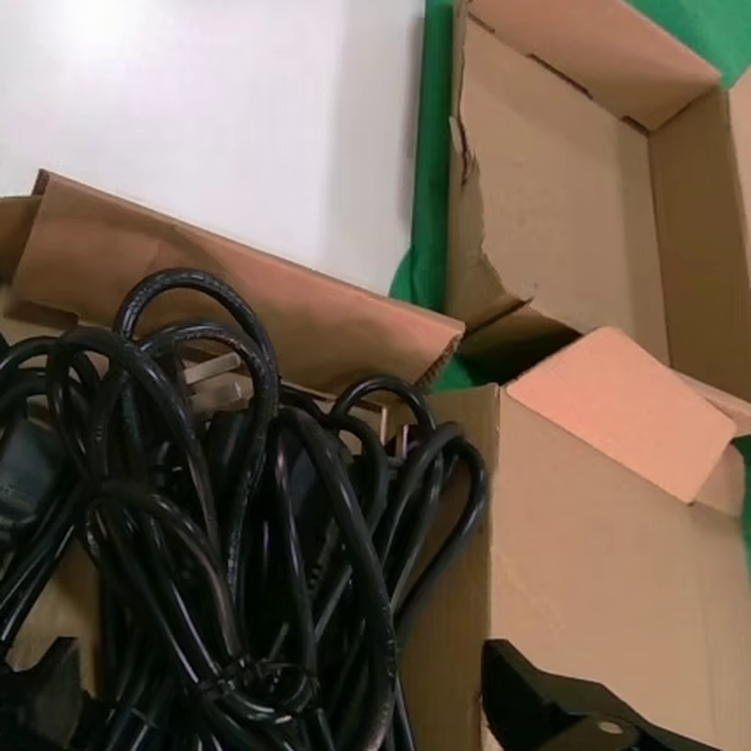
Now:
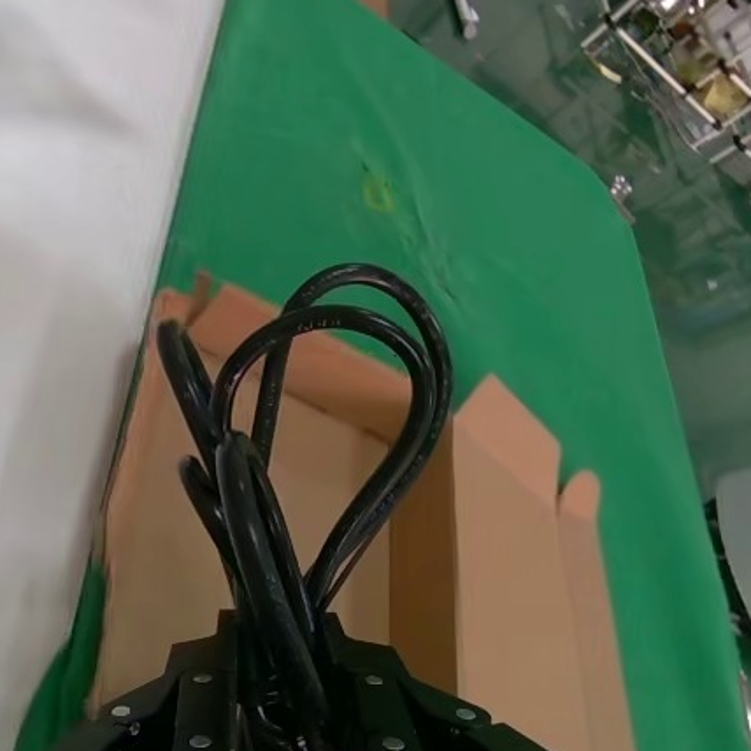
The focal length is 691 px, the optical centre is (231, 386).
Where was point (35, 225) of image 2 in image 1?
out of view
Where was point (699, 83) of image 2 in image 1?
out of view
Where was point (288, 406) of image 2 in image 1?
[558, 86]
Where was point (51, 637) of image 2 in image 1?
[397, 245]
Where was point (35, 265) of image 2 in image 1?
out of view
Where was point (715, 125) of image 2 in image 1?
out of view
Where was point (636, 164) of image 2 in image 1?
out of view
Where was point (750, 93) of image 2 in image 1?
out of view
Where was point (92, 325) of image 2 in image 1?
out of view
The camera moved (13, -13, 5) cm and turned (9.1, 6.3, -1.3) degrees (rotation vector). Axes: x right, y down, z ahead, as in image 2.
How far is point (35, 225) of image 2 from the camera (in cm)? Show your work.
Match in image 1: out of view, so can't triangulate
Estimated depth ≈ 41.1 cm
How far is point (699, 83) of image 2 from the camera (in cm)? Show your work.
Match in image 1: out of view, so can't triangulate
Estimated depth ≈ 380.1 cm
